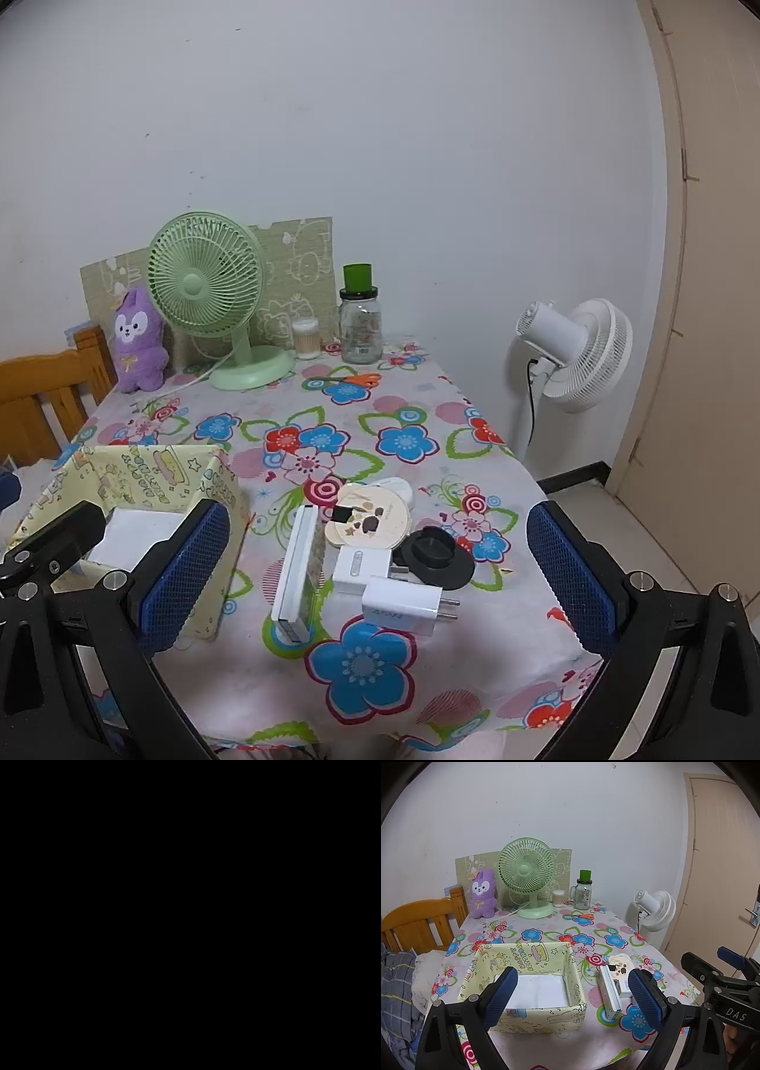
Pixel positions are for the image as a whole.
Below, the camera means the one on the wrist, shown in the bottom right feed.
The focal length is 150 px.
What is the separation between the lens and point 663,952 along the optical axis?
4.301 ft

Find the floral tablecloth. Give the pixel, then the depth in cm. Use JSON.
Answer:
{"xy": [589, 932], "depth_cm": 51.9}

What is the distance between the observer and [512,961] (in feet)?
0.98

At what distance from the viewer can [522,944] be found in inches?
11.28

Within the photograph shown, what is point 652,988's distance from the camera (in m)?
0.08

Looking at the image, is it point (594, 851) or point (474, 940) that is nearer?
point (474, 940)

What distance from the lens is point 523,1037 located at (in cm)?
19.6

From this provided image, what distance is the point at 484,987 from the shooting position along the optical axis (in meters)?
0.24

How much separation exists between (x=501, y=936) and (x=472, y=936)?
5.02 inches

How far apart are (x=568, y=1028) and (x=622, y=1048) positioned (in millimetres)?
111

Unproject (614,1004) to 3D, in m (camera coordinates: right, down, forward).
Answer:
(0.078, 0.141, 0.232)

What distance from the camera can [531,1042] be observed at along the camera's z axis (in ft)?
0.62

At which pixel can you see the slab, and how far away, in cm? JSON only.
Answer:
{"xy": [609, 993], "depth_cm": 25.6}

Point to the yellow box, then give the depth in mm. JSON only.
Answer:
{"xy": [523, 1019], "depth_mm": 166}

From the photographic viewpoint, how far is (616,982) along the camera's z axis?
314 millimetres

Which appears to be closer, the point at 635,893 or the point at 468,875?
the point at 468,875

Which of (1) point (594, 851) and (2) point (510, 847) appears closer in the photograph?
(2) point (510, 847)

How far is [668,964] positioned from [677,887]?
3.443 feet

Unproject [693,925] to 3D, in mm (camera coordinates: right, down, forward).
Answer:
(1044, -18, 924)

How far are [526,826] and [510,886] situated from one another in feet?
1.06
